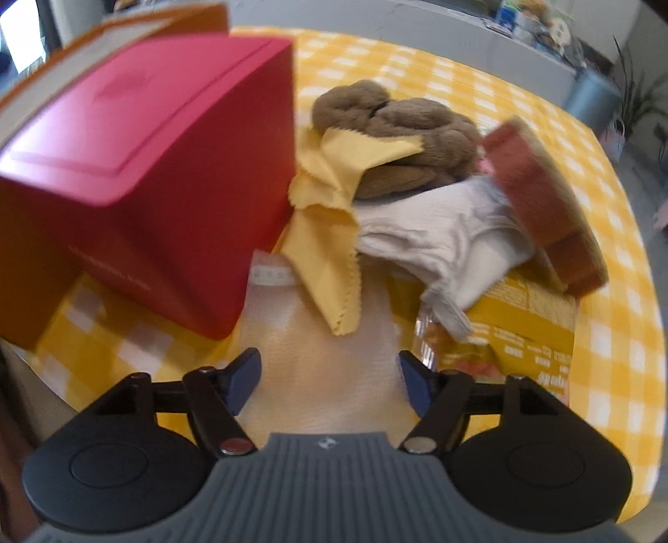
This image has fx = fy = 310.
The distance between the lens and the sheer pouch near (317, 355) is 6.4 inches.
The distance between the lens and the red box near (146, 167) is 2.9 inches.
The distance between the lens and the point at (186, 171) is 3.6 inches.
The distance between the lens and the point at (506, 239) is 6.0 inches.
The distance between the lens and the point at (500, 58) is 40.9 inches.
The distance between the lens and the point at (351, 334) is 6.5 inches.
